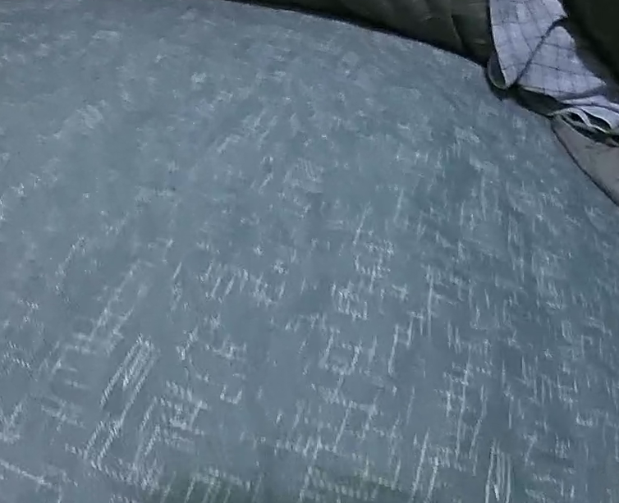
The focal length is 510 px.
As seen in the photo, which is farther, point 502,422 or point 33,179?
point 33,179

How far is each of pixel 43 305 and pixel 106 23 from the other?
10.92 inches

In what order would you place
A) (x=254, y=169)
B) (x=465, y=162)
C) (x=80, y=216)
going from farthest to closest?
(x=465, y=162), (x=254, y=169), (x=80, y=216)

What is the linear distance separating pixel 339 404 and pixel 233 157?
0.139 meters

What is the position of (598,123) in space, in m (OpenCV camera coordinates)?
(0.232, -0.119, 0.361)

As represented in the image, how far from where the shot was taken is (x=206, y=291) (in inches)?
7.50

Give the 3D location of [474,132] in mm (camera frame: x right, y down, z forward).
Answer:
(109, -85, 324)

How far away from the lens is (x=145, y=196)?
22.1 centimetres

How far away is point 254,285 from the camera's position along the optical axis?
0.645 ft

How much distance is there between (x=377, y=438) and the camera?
0.161 meters

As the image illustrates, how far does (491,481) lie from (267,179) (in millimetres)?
168

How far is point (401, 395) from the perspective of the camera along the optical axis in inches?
6.89

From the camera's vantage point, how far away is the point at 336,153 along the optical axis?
0.270 metres

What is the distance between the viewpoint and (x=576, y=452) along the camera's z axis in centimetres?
17.3

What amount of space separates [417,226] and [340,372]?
0.315ft

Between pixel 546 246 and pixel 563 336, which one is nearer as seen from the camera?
pixel 563 336

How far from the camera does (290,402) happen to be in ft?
0.540

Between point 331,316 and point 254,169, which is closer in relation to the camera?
point 331,316

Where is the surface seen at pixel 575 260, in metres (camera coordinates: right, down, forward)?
(0.151, -0.001, 0.260)

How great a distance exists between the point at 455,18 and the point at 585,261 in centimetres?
24.1

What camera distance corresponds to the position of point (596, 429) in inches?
7.21

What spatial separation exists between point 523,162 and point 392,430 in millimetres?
229

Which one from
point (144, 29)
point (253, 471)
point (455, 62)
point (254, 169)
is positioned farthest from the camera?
point (455, 62)
